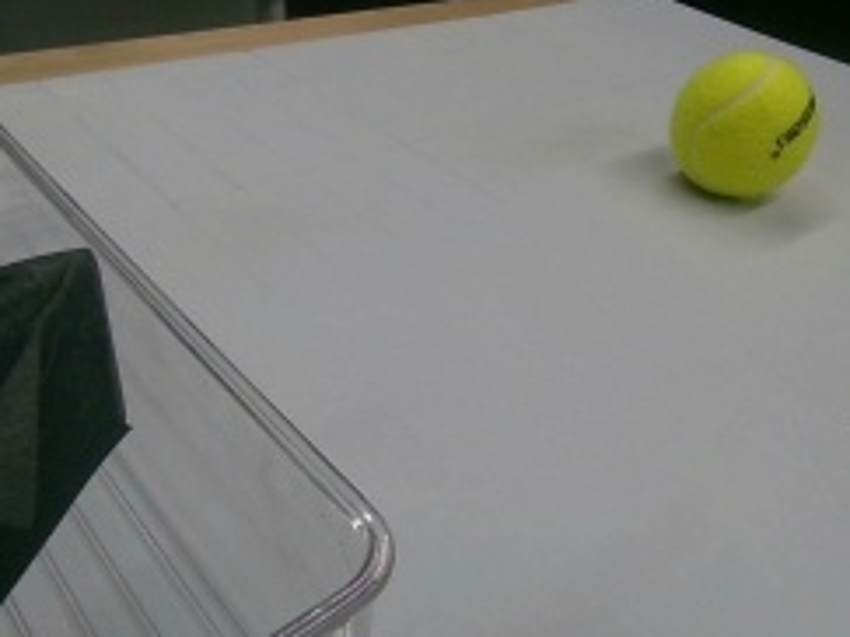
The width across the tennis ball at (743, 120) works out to 0.063 m.
